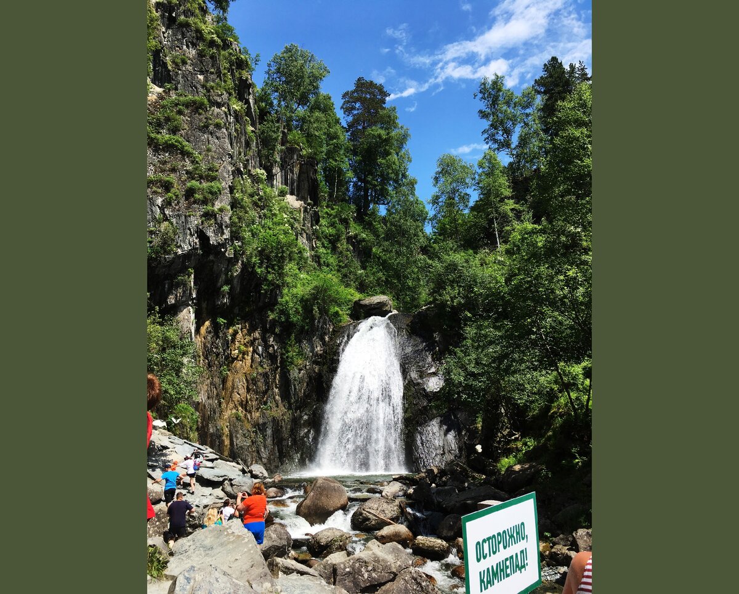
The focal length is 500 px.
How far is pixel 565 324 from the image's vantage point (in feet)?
47.9

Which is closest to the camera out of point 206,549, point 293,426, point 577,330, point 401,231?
point 206,549

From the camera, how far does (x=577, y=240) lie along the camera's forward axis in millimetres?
15625

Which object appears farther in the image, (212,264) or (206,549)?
(212,264)

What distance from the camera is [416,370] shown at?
25516 mm

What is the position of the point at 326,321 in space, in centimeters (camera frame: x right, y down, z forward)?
(-248, 142, 2842)

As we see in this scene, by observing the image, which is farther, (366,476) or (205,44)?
(205,44)

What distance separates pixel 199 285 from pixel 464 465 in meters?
14.2

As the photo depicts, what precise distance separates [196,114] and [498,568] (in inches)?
1052

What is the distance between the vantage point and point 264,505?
912 centimetres

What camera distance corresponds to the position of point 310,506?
14406 mm

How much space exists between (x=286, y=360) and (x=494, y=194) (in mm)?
22030

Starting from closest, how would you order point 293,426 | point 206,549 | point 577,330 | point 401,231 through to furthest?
point 206,549 → point 577,330 → point 293,426 → point 401,231

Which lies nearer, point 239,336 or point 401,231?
point 239,336

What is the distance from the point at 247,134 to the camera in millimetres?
31594

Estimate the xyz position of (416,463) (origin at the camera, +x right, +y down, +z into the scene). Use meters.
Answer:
(2.11, 7.47, 22.33)

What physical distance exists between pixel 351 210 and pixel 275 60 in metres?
14.0

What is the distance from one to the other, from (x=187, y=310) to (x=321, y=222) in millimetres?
20074

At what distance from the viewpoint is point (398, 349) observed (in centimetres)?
2661

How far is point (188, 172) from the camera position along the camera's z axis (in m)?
23.1

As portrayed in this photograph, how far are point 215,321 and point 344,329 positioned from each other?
282 inches

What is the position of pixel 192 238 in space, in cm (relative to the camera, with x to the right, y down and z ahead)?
(-759, -249, 2134)

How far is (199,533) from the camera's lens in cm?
805
